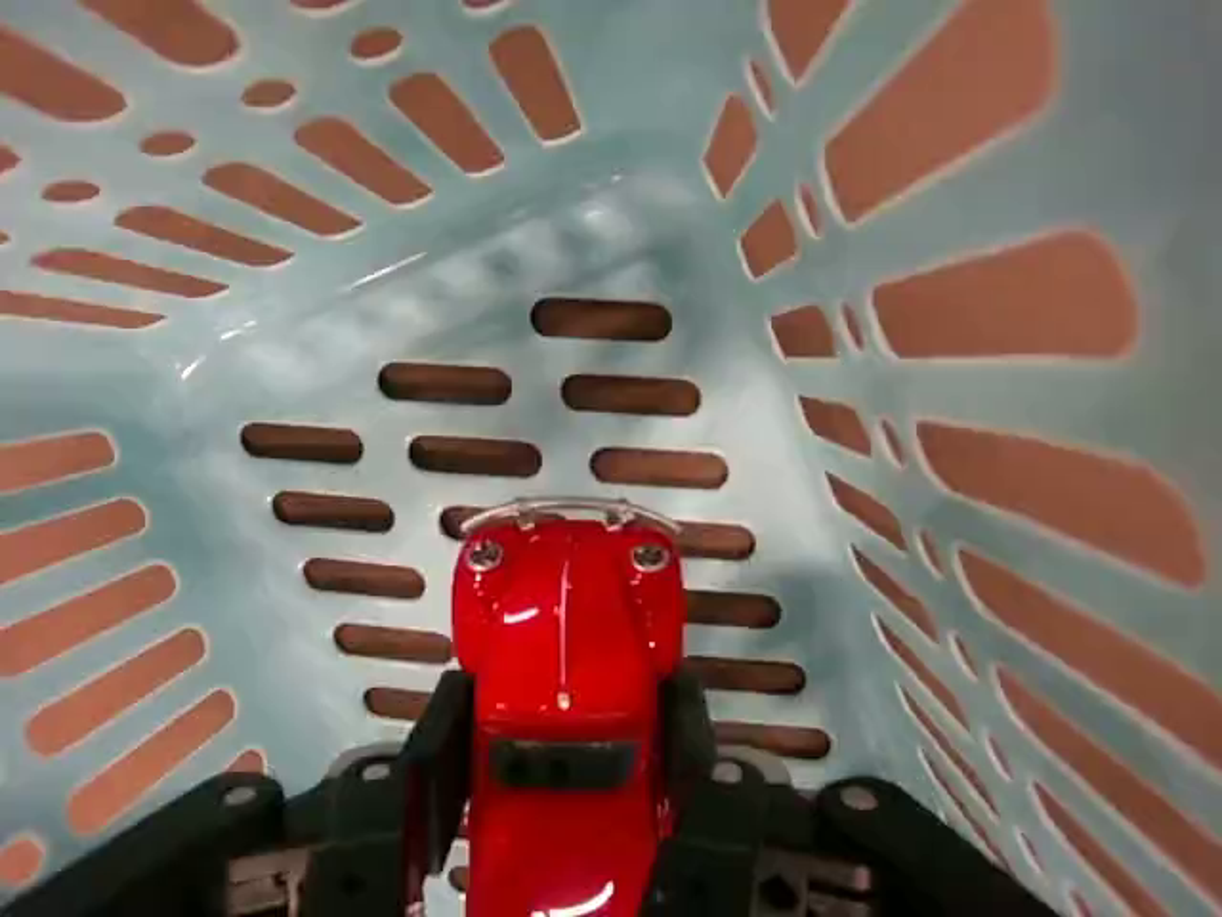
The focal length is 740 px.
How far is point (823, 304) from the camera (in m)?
0.127
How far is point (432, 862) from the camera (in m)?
0.117
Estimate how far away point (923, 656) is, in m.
0.157
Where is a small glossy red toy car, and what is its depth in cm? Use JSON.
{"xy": [566, 602], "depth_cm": 13.3}
